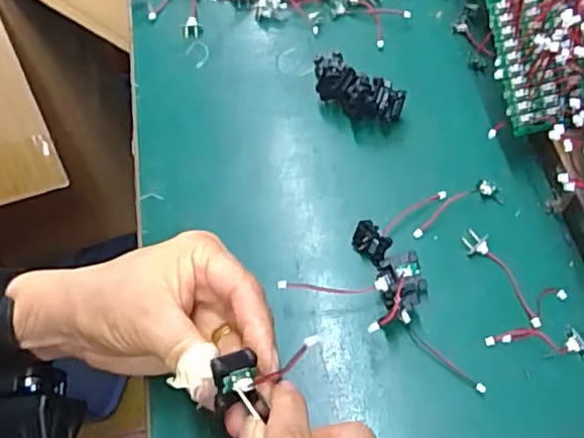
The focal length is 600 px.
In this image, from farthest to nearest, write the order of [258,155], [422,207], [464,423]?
[258,155], [422,207], [464,423]

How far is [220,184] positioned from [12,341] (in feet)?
0.489

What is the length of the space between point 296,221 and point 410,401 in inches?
5.05

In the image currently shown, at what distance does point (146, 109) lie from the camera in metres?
0.431

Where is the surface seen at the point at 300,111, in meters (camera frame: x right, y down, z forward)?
(0.006, -0.075, 0.418)

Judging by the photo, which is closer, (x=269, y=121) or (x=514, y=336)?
(x=514, y=336)

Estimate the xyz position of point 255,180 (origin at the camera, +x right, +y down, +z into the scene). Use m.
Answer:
(-0.023, -0.025, 0.392)

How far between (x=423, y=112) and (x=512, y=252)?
11.9 cm

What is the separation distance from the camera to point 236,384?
0.835 feet

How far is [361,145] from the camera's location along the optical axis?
397 mm

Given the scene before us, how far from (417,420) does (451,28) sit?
0.287m

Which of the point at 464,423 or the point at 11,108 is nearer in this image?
the point at 464,423

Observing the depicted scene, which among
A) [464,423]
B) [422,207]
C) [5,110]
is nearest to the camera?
[464,423]

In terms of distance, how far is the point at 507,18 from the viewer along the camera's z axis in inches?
13.32

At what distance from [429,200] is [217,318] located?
0.149m

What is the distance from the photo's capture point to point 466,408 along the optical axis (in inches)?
11.79

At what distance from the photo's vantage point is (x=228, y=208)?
383mm

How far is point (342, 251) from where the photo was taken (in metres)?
0.355

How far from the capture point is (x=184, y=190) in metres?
0.398

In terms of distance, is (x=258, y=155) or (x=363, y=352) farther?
(x=258, y=155)

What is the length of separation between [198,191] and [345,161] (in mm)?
98

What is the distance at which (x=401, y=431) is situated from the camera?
0.299 metres

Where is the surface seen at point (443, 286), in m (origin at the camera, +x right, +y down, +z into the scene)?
(0.087, 0.039, 0.336)
